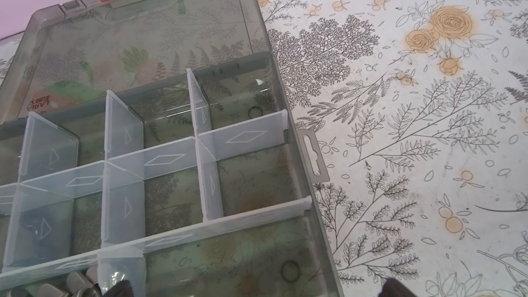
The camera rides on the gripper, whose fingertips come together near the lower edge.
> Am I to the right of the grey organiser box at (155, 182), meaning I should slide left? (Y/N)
Y
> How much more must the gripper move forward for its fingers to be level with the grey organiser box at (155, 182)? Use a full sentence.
Projected onto the approach axis, the distance from the fingertips to the grey organiser box at (155, 182) comes to 0.146 meters.
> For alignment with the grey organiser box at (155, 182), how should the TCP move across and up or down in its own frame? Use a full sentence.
To line the gripper up with the grey organiser box at (155, 182) in its own frame, it should move 0.097 meters to the left and 0.049 meters down.
